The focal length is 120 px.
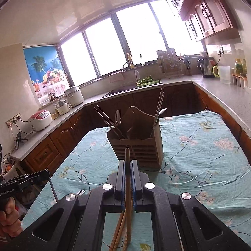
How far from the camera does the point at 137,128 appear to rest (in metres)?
0.337

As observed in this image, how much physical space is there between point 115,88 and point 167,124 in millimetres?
1478

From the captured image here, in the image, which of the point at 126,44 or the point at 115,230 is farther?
the point at 126,44

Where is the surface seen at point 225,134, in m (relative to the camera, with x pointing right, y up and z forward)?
(0.367, -0.028, 0.319)

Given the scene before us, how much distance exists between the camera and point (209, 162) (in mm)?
265

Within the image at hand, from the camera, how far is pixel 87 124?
1554mm

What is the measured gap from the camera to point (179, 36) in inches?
50.53

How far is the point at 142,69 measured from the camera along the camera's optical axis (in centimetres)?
157.6

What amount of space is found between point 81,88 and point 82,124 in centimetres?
86.5

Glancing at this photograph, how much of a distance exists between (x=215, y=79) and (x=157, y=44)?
41.97 inches

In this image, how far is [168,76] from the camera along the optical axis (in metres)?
1.385

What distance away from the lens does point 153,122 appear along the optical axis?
317 mm

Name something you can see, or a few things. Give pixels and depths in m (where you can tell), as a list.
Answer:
- sink (123, 90)
- wooden utensil holder (136, 148): 0.315 m
- rice cooker (40, 120): 1.048 m
- wooden chopstick (128, 185)

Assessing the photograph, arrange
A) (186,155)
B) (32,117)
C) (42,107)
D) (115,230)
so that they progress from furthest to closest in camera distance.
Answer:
(42,107)
(32,117)
(186,155)
(115,230)

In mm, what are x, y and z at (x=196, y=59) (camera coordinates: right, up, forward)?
(942, 900, 1207)

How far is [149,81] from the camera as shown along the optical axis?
4.273 feet

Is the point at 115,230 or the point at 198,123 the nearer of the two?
the point at 115,230

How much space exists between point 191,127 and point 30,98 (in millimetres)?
1851
